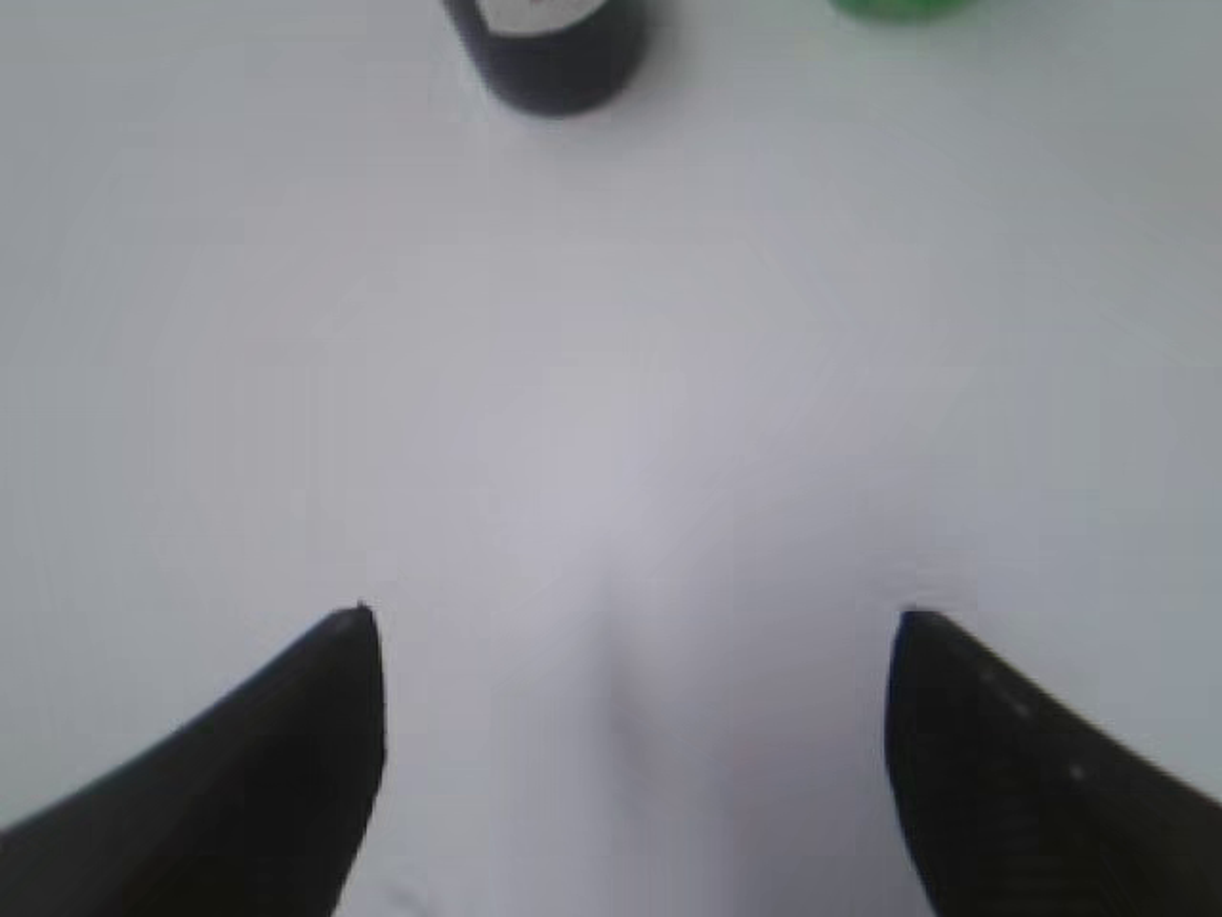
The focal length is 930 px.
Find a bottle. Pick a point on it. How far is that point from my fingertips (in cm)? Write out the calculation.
Where the fingertips would meet: pixel (633, 685), depth ~ 12.0 cm
Bottle: pixel (548, 56), depth ~ 25.1 cm
Forward = object depth - fingertip depth = 25.1 - 12.0 = 13.1 cm
Right of the fingertips ~ -2.0 cm
Down from the fingertips ~ -13.3 cm
Total distance = sqrt(forward**2 + right**2 + down**2) = sqrt(13.1**2 + (-2.0)**2 + (-13.3)**2) = 18.8 cm
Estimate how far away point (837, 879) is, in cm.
24.3
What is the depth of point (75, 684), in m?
0.279
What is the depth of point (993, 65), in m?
0.269
